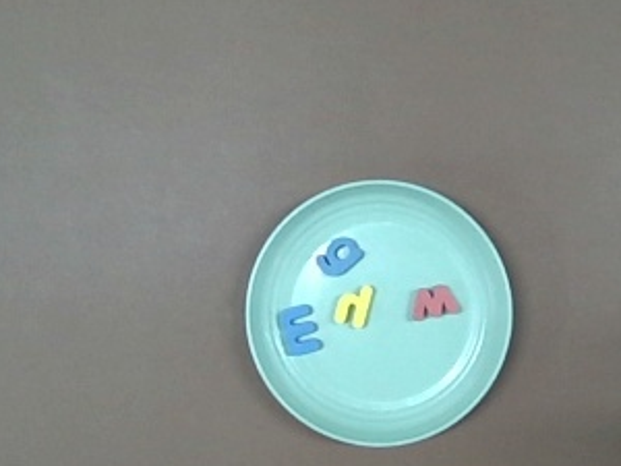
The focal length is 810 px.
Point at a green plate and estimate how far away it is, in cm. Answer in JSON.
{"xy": [392, 382], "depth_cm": 62.5}
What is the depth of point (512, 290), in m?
0.629
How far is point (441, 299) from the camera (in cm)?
62.0
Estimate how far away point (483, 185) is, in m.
0.624
